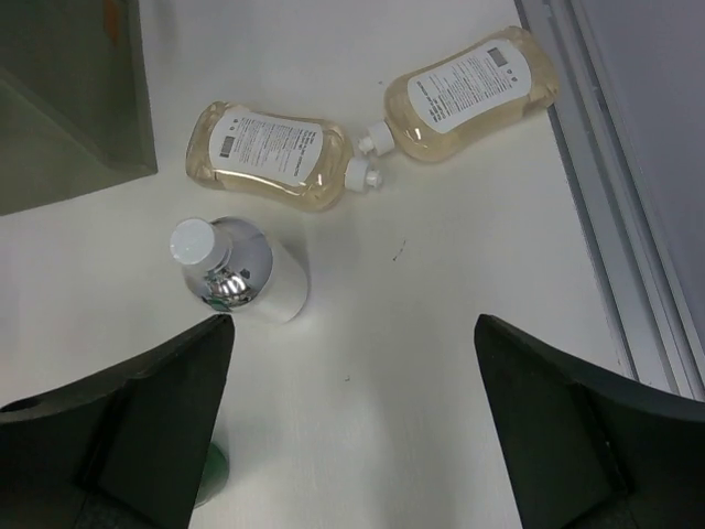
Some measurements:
Of the spot at (530, 446) and the grey metal rail at (617, 220), which is a longer way from the camera? Tell me briefly. That would be the grey metal rail at (617, 220).
Is the camera closer to the spot at (125, 503) than to the spot at (294, 485)? Reply YES or NO. YES
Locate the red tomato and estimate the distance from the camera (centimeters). This photo doesn't show any red tomato.
Find how much deeper the spot at (624, 219) is than the spot at (492, 339) in this image. Tell me briefly. It's 27.6 cm farther away.
